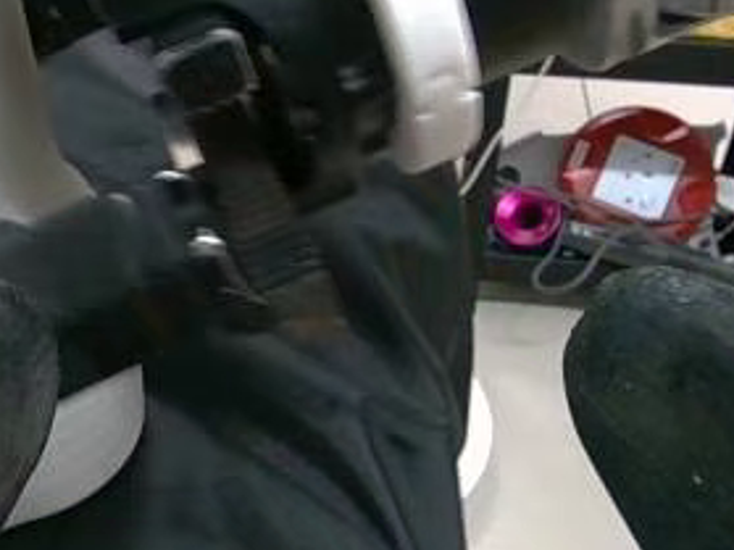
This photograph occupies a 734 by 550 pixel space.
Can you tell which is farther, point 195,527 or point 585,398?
point 195,527

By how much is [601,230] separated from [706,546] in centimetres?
107.8

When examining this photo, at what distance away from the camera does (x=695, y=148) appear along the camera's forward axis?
1179 mm

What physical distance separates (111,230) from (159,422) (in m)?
0.07

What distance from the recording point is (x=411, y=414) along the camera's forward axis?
0.746 ft

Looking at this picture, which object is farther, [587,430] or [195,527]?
[195,527]

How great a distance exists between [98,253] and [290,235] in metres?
0.03

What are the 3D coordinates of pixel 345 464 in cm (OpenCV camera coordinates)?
(-0.4, 3.7, 21.5)

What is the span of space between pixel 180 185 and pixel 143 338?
0.076 feet

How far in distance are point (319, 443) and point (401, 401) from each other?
21 mm

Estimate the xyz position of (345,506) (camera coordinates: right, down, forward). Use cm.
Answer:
(-0.4, 4.4, 20.9)

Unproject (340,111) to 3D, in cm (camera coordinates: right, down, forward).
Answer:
(-0.4, -2.3, 15.1)

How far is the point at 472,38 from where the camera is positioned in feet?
0.55

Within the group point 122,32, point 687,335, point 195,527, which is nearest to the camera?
point 687,335

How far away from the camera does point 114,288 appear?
0.15 m

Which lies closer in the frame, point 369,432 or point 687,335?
point 687,335

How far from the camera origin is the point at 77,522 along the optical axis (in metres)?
0.19

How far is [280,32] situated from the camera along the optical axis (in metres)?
0.14

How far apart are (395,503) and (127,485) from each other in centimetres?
5.2

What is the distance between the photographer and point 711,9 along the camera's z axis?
18.1cm

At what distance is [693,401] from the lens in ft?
0.27

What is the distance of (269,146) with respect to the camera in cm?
15.2

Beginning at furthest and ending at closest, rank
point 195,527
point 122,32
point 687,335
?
point 195,527, point 122,32, point 687,335
